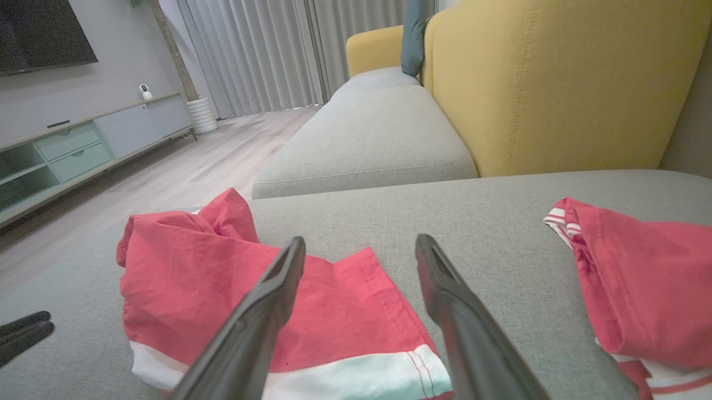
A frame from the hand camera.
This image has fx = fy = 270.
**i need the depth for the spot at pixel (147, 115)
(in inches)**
About 92.6 inches.

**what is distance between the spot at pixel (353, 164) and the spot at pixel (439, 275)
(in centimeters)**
About 58.1 centimeters.

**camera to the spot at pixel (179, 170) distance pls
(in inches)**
About 82.7 inches.

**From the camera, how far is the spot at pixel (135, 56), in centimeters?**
About 259.8 centimeters.

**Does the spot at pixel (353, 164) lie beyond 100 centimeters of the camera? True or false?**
False.

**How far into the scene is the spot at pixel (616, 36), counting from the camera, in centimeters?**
About 38.8 centimeters.

